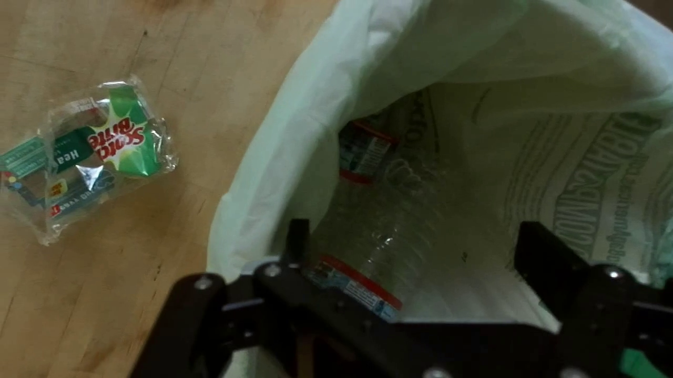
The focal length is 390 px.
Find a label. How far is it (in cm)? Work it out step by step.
Location: (365, 145)
Opposite edges: (345, 177), (373, 129)
Size in the image = √((373 - 345)² + (177 - 129)²) = 56 px
Actual size ≈ 4.0 cm
Depth = focal length · actual size / size in the image = 390 · 4.0 / 56 = 27.9 cm
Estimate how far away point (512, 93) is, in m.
0.192
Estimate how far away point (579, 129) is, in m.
0.177
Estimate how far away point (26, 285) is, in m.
0.337
